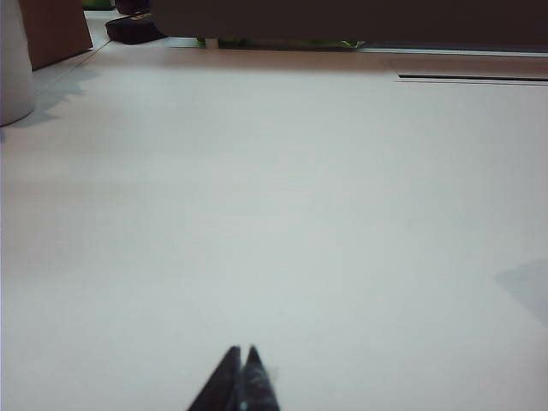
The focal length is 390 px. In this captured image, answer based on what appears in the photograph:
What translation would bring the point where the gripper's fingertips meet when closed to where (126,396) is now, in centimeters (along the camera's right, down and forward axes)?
(-7.3, 6.4, 11.4)

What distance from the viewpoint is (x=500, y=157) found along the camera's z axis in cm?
42.2

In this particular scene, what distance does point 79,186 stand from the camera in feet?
1.19

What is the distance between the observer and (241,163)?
0.40 metres

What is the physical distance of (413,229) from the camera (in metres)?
0.32

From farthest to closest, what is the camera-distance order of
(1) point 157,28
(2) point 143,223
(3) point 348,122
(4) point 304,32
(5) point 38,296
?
(1) point 157,28
(4) point 304,32
(3) point 348,122
(2) point 143,223
(5) point 38,296

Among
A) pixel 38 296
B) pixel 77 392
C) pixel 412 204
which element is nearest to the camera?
pixel 77 392

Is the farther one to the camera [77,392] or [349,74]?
[349,74]

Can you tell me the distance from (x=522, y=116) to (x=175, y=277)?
487 mm

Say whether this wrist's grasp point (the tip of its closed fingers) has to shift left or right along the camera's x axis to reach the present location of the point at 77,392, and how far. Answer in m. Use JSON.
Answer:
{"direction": "left", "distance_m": 0.100}

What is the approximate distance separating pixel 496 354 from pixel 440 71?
53.7 cm

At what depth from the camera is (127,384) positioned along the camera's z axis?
0.21 meters

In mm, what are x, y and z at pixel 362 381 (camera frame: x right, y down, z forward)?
(45, 98, 218)

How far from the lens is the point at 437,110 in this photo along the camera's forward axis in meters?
0.52

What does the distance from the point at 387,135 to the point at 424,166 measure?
0.238 ft

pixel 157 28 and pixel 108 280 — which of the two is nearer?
pixel 108 280

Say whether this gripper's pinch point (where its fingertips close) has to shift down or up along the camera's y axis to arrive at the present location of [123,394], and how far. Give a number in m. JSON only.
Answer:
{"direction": "down", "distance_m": 0.063}

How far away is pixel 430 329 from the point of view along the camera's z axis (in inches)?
9.69

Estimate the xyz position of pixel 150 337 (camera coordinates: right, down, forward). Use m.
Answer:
(-0.080, 0.080, 0.237)

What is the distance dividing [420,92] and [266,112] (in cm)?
23.8

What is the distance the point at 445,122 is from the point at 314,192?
0.777 ft

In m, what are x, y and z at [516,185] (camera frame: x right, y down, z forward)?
(0.229, -0.021, 0.380)

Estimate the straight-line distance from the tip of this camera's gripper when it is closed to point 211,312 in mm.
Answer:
165

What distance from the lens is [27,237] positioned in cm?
30.6

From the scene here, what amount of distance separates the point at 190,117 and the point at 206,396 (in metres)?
0.45

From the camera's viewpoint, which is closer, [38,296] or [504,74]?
[38,296]

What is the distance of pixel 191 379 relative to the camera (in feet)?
0.71
